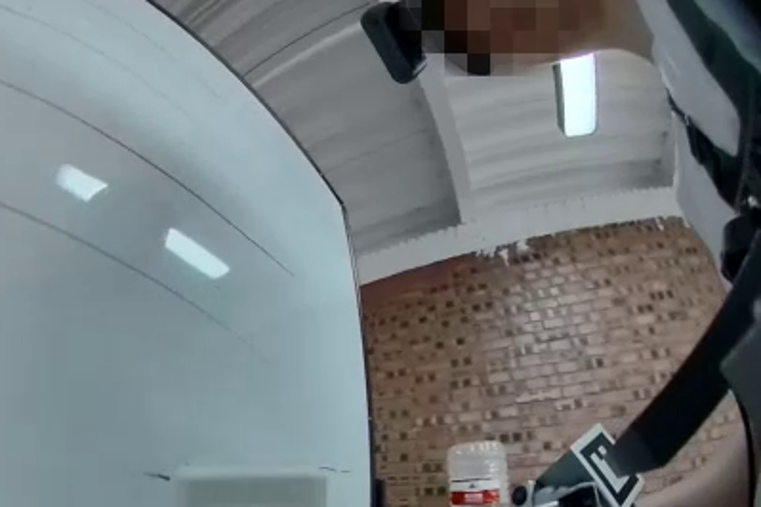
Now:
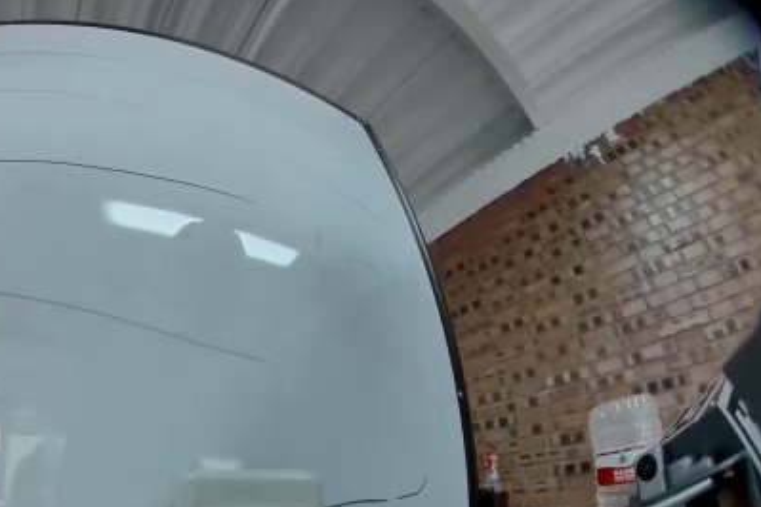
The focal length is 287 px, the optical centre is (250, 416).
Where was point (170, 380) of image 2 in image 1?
[263, 382]
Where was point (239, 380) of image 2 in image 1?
[287, 389]
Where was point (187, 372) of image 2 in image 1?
[269, 379]
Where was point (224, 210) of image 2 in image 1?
[280, 276]
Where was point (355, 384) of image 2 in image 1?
[328, 402]
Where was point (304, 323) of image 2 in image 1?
[310, 361]
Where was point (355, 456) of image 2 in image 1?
[326, 443]
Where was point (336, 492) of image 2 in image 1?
[319, 461]
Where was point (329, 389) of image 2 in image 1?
[318, 402]
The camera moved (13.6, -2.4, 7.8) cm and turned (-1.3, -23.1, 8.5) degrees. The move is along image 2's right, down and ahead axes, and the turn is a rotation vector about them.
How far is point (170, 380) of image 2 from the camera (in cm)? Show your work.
In image 1: (263, 382)
Lens distortion: small
Corrected for the turn = (263, 382) rotated by (1.3, 23.1, -8.5) degrees = (381, 360)
Parallax in x = 381 - 170 = 211 px
Pixels from centre = 381 - 250 = 131 px
Depth = (focal length · move right - pixels from centre · move ahead) / parallax = (287 · 13.6 - 131 · 7.8) / 211 = (3903.2 - 1021.8) / 211 = 2881.4 / 211 = 13.7 cm
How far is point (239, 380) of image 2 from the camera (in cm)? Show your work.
In image 1: (287, 389)
Lens distortion: small
Corrected for the turn = (287, 389) rotated by (1.3, 23.1, -8.5) degrees = (412, 362)
Parallax in x = 412 - 239 = 173 px
Pixels from centre = 412 - 250 = 162 px
Depth = (focal length · move right - pixels from centre · move ahead) / parallax = (287 · 13.6 - 162 · 7.8) / 173 = (3903.2 - 1263.6) / 173 = 2639.6 / 173 = 15.3 cm
